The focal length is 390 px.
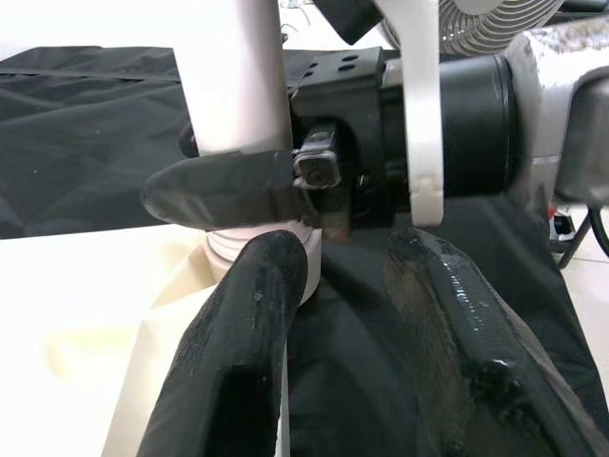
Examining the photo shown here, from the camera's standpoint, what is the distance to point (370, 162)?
12.2cm

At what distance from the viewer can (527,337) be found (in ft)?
0.197

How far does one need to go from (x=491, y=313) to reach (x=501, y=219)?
242 mm

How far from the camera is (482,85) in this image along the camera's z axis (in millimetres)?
113

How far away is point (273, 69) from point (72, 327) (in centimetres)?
15.1

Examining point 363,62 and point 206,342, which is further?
point 363,62

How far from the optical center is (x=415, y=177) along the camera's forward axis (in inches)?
4.44

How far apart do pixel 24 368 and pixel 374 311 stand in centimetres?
17.3

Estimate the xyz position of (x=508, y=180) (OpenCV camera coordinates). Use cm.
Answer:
(6.3, -1.5, 11.9)

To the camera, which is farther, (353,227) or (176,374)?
(353,227)

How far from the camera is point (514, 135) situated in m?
0.112

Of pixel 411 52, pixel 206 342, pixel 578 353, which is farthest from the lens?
pixel 578 353

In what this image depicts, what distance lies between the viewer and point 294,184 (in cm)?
12.0

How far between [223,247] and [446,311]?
0.112 meters

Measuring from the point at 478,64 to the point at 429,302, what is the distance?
0.084 metres

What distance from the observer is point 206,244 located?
0.575 ft

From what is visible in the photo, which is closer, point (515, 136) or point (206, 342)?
point (206, 342)

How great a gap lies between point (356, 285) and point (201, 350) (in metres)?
0.179

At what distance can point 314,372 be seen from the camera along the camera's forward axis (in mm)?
191

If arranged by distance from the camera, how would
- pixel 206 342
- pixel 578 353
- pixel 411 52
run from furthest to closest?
1. pixel 578 353
2. pixel 411 52
3. pixel 206 342

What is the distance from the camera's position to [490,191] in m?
0.124

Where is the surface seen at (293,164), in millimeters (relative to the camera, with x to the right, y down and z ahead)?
(-4, -20, 117)

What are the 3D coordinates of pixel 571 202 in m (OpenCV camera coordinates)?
(0.078, -0.008, 0.114)
